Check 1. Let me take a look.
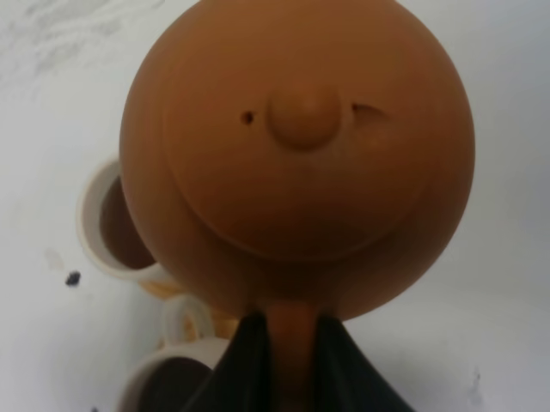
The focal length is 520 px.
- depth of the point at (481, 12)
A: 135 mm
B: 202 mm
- B
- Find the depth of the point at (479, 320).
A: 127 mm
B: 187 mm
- B
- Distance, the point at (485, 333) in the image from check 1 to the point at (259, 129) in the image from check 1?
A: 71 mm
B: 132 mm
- B
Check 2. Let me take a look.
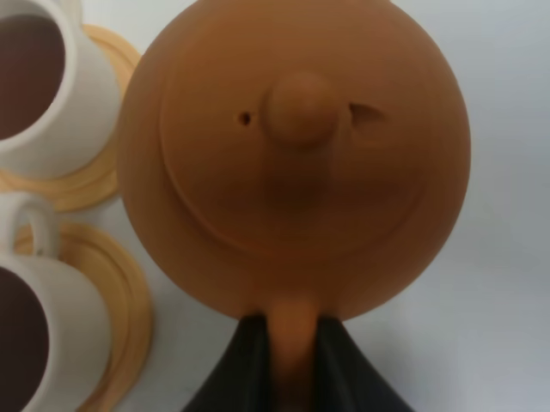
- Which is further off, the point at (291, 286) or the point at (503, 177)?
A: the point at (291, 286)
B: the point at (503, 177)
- B
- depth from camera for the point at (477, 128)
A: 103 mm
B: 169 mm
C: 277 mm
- B
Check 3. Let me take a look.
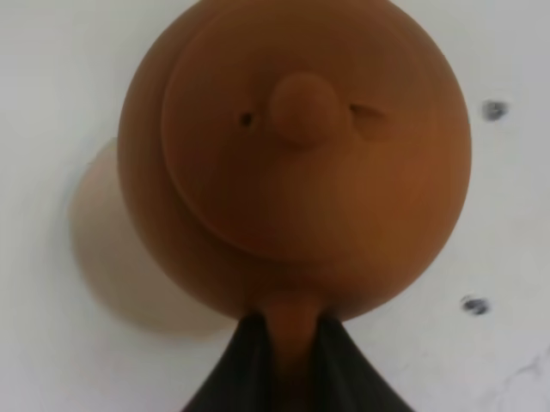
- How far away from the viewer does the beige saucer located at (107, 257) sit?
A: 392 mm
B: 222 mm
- B
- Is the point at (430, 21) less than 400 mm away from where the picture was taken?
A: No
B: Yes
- B
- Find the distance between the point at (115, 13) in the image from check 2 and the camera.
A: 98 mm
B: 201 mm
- B
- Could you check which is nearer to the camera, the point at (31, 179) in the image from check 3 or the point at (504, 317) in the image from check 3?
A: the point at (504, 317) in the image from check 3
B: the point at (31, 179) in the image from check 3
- A
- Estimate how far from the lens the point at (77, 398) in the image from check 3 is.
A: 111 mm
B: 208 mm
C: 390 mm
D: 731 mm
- B
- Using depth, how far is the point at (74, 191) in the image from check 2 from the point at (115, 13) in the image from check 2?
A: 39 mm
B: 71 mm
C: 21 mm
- B
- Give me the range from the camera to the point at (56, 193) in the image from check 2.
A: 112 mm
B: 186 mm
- B
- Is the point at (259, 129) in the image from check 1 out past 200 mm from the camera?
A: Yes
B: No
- B
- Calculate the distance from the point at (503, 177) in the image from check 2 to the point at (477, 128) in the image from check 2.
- 18 mm
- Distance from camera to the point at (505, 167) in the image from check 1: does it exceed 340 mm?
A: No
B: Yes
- A
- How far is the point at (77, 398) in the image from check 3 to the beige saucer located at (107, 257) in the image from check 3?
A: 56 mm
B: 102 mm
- A
